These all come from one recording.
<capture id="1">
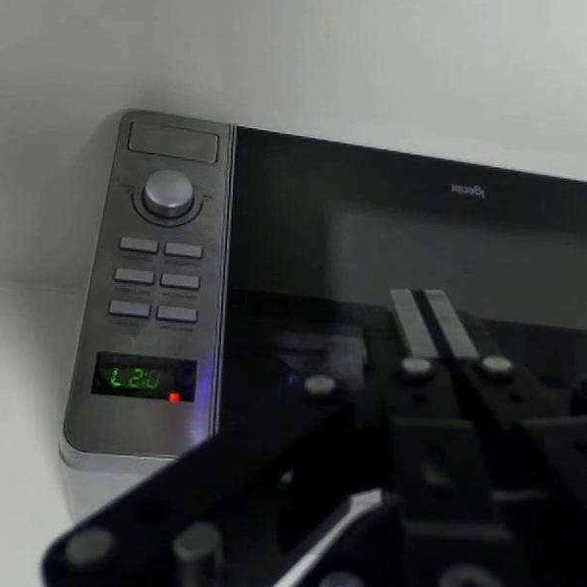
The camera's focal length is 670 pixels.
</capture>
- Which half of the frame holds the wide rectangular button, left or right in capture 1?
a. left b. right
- a. left
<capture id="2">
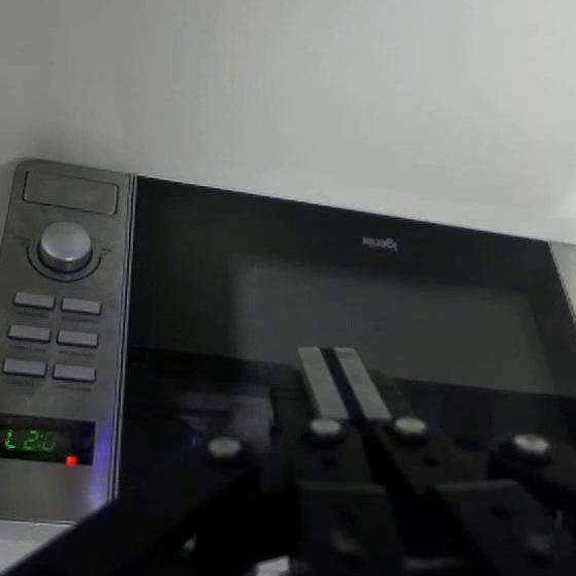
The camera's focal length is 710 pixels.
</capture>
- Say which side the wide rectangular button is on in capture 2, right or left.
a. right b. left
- b. left
